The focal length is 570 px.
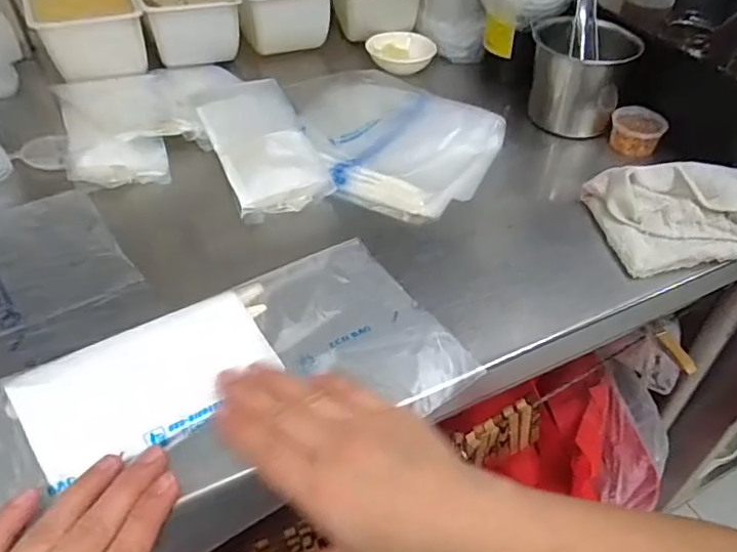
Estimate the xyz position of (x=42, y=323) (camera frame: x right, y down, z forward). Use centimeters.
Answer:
(-20.1, 3.1, 38.9)

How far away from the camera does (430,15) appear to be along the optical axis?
2.073ft

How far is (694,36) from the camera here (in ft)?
1.63

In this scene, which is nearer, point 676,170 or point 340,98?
point 676,170

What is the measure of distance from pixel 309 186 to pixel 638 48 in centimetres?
32.9

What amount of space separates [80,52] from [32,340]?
0.985 ft

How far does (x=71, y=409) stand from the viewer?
0.33 m

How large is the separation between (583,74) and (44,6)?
48.5cm

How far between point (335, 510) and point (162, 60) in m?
0.49

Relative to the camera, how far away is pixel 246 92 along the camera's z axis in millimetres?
530

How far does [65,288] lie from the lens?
16.09 inches

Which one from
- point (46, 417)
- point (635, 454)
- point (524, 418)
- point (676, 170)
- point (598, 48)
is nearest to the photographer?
point (46, 417)

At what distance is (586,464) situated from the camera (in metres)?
0.56

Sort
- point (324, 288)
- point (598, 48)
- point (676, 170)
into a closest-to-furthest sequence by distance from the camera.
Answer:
point (324, 288) < point (676, 170) < point (598, 48)

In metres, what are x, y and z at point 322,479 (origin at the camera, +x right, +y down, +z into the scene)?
(-0.022, 0.102, 0.286)

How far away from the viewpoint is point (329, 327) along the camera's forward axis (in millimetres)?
374

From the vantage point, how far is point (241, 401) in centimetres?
32.4

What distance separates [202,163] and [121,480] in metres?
0.29

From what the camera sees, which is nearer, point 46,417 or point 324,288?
point 46,417

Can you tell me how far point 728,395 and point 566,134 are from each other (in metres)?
0.48

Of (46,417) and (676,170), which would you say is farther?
(676,170)

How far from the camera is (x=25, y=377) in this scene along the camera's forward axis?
0.33m

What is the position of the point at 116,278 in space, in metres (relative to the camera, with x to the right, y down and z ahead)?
(-0.168, 0.003, 0.415)
